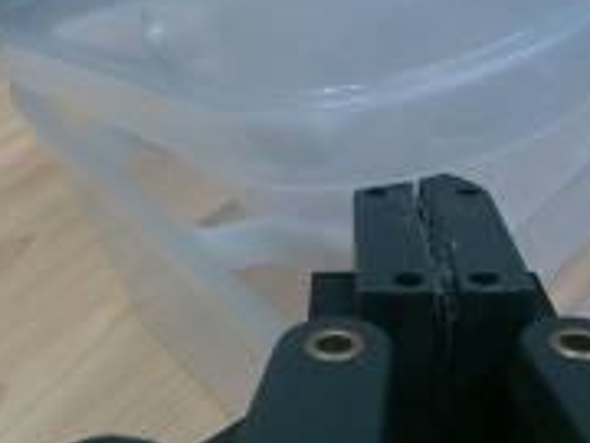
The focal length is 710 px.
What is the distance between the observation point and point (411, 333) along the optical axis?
0.276 feet

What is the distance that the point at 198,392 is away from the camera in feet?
0.823

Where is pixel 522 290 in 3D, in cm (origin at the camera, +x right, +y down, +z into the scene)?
(2.7, 0.8, 8.2)

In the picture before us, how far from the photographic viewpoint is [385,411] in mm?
66

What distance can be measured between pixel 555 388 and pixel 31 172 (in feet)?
1.063

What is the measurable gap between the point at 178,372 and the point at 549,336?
0.199 meters

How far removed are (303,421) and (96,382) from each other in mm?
211

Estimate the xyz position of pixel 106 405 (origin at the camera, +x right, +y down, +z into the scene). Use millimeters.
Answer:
(-65, 64, 252)

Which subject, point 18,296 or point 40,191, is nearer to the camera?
point 18,296

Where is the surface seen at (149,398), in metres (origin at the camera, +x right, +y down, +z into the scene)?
(-0.050, 0.062, 0.251)

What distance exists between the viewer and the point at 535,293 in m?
0.086

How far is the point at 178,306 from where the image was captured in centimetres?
23.9

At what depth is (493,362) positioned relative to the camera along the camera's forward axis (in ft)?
0.276

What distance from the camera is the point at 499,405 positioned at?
8.5 centimetres

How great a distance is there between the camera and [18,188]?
0.345 meters

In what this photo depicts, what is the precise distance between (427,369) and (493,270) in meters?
0.015

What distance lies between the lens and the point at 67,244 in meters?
0.313

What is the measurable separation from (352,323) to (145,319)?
200 mm

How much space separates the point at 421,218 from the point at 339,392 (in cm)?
4.2
